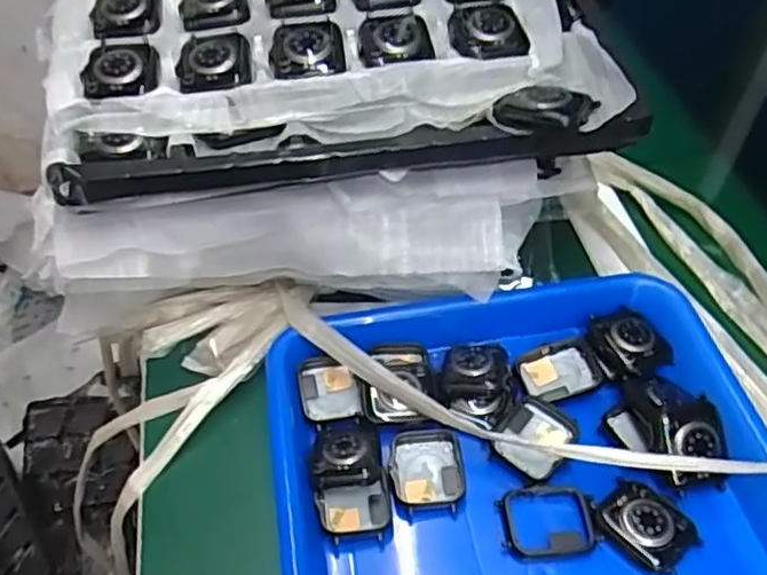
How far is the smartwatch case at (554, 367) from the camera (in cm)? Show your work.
Edge pixels: (521, 384), (595, 359)
Physical size ≈ 4.5 cm
Size in the image = √((595 − 521)² + (384 − 359)²) = 78 px
Focal length ≈ 690 px
Distance = focal length × physical size / size in the image = 690 × 4.5 / 78 = 39.8 cm
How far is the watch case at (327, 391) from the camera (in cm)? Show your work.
Edge pixels: (298, 390), (363, 390)
Physical size ≈ 3.8 cm
Size in the image = 363 − 298 = 65 px
Distance = focal length × physical size / size in the image = 690 × 3.8 / 65 = 40.3 cm
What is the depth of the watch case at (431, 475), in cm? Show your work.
Edge pixels: (426, 429), (426, 510)
Physical size ≈ 4.3 cm
Size in the image = 510 − 429 = 81 px
Distance = focal length × physical size / size in the image = 690 × 4.3 / 81 = 36.6 cm
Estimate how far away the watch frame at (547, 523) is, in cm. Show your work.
Edge pixels: (501, 521), (593, 521)
Physical size ≈ 4.6 cm
Size in the image = 593 − 501 = 92 px
Distance = focal length × physical size / size in the image = 690 × 4.6 / 92 = 34.5 cm
